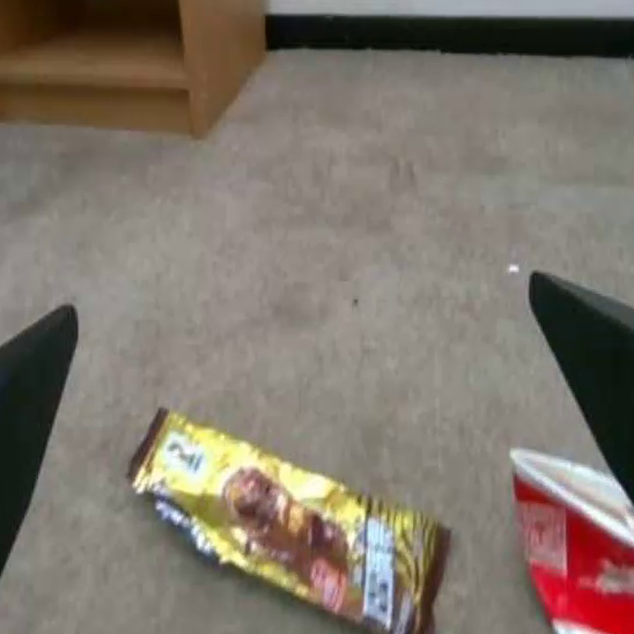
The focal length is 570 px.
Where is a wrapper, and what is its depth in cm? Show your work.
Pixel: (289, 528)
Endpoints: (139, 446), (434, 595)
Size in the image = √((434 - 139)² + (595 - 446)²) = 330 px
Real size ≈ 20.2 cm
Depth = focal length · real size / size in the image = 570 · 20.2 / 330 = 34.9 cm
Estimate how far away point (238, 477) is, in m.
0.375
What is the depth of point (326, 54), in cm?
100.8
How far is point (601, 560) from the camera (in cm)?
29.9
